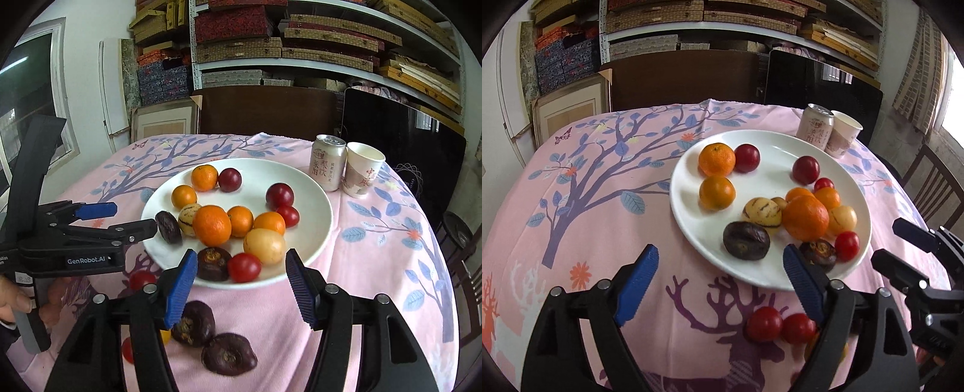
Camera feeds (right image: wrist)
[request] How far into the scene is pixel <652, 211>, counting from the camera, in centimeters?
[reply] 20.9 centimeters.
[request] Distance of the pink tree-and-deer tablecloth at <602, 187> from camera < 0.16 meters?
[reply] No.
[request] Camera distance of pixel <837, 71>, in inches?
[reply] 29.3 inches.
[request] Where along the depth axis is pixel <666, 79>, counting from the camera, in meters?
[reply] 0.824 meters.
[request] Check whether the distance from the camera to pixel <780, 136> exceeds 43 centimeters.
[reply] No.
